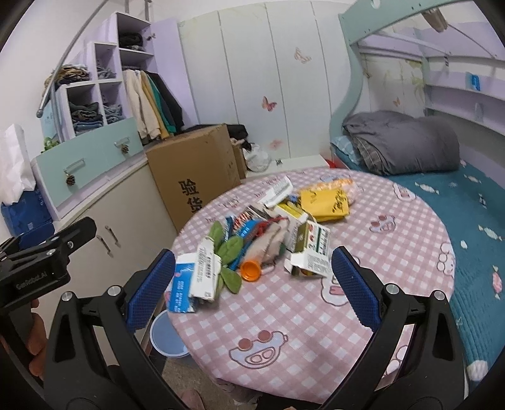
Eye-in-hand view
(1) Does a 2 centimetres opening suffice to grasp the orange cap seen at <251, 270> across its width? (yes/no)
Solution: No.
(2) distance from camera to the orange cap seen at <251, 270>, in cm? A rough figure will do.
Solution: About 27 centimetres.
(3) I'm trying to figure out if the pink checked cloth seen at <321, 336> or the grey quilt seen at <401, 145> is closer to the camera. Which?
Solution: The pink checked cloth.
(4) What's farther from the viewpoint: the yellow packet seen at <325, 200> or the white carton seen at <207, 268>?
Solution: The yellow packet.
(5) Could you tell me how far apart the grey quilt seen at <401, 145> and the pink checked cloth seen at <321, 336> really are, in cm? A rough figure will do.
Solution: About 115 centimetres.
